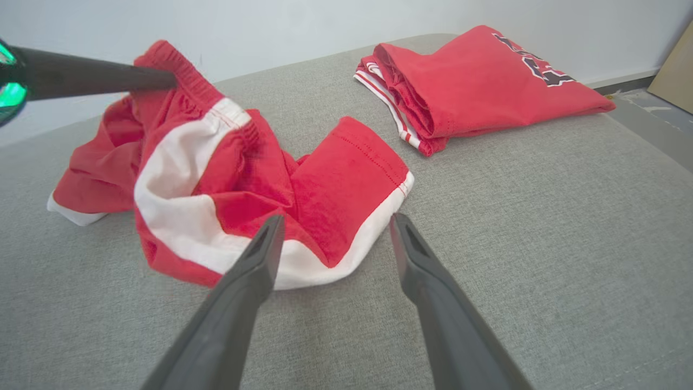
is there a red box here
No.
